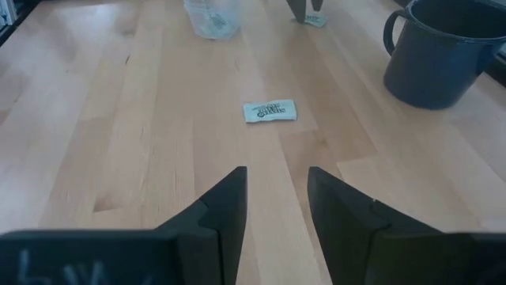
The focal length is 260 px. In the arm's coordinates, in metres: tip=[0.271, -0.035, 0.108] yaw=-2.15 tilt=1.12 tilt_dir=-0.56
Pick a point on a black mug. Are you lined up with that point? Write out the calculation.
Black mug: pixel (452, 39)
Where the gripper would land if lowered straight down: (274, 273)
Error right in the picture ≈ 0.172 m
Error up in the picture ≈ 0.169 m
Picture right, in the arm's axes = (cos(yaw), sin(yaw)) = (cos(-2.15), sin(-2.15)) = (-0.547, -0.837)
Picture up, in the arm's axes = (-sin(yaw), cos(yaw)) = (0.837, -0.547)
Move = error right × picture right + error up × picture up = 0.172 × (-0.547, -0.837) + 0.169 × (0.837, -0.547) = (0.047, -0.236) m
New position = tip + move = (0.271, -0.035) + (0.047, -0.236) = (0.318, -0.271) m
Distance to move = √(0.047² + (-0.236)²) = 0.241 m
Lined up (within 0.02 m)? 0.241 ≥ 0.02, so no
